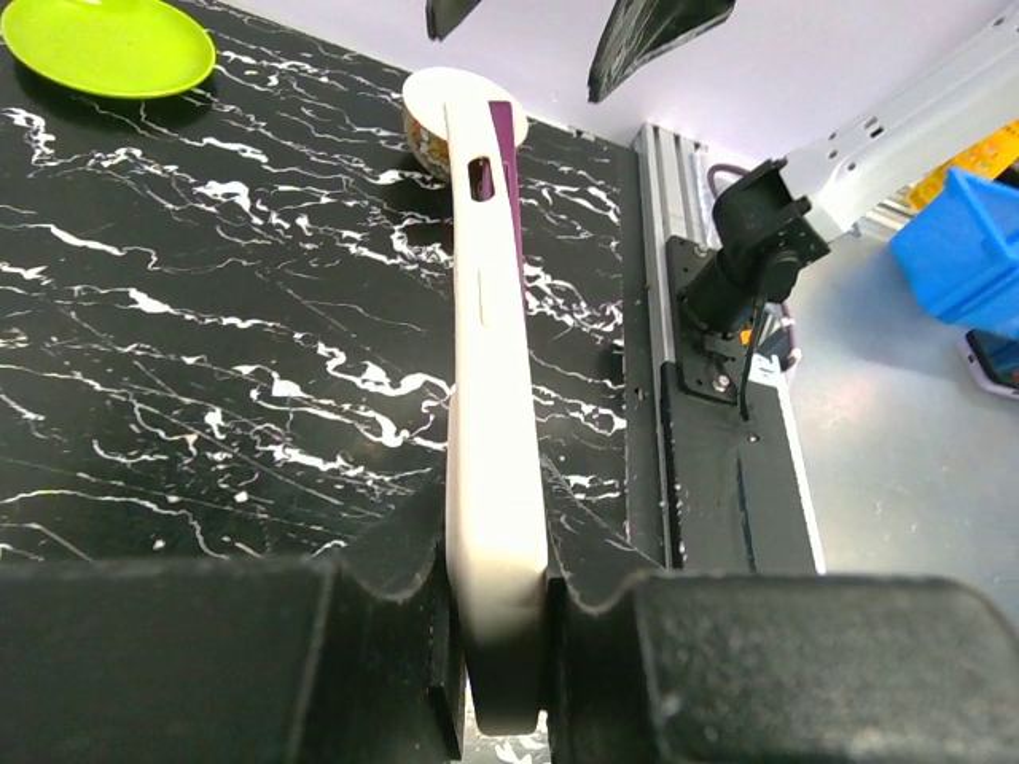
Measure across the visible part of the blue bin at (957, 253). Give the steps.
Actual size ≈ 18.3 cm
Edges: (955, 169), (955, 322)
Size in pixels = 322 − 169 = 153 px
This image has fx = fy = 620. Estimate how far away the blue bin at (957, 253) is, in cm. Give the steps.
Distance = focal length × actual size ÷ size in pixels = 620 × 18.3 ÷ 153 = 74.2 cm
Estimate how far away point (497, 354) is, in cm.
10.0
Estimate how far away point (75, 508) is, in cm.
33.3
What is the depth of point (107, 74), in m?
0.506
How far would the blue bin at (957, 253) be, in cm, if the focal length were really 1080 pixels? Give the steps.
Distance = focal length × actual size ÷ size in pixels = 1080 × 18.3 ÷ 153 = 129.2 cm
